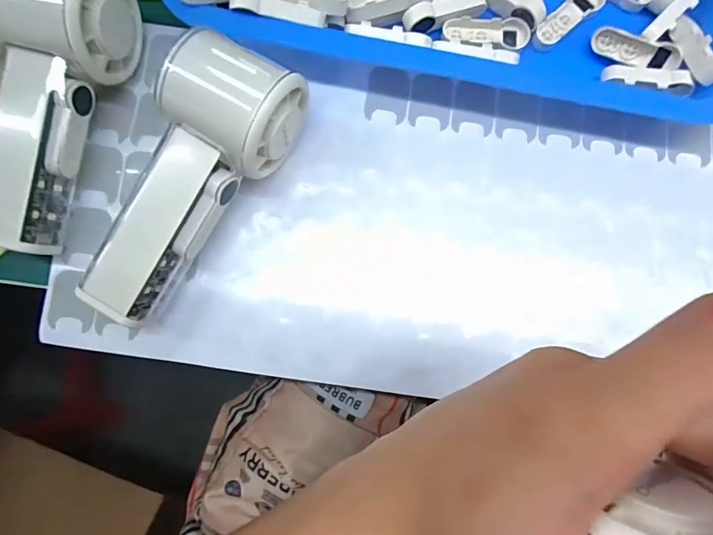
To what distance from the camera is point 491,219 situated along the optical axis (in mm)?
253

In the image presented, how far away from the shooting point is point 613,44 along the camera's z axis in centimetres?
25.6

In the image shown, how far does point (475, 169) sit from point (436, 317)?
0.295 ft

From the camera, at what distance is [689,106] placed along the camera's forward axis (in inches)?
9.17

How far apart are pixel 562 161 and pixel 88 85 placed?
267mm

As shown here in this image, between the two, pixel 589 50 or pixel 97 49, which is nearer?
pixel 97 49

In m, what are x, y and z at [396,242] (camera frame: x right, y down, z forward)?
(0.024, -0.014, 0.254)

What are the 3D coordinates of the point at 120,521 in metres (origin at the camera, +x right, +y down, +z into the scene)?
(-0.538, 0.580, 0.989)

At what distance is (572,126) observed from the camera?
10.22 inches

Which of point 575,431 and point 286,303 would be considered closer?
point 575,431

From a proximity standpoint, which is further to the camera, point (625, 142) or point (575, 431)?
point (625, 142)

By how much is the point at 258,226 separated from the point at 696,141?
0.877 ft

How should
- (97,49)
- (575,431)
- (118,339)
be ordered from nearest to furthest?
(575,431) < (97,49) < (118,339)

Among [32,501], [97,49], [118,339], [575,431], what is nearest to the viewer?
[575,431]

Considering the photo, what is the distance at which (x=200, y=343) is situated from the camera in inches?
9.65

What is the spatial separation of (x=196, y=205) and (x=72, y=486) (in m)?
0.925

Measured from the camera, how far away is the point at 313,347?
24.9 centimetres

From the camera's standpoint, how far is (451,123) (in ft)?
0.850

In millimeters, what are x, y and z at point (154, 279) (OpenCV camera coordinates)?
(-104, 6, 222)

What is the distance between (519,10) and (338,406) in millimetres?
287

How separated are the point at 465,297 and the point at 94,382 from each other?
0.920m

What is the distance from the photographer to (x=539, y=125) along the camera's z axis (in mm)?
260

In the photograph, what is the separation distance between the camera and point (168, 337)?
242mm
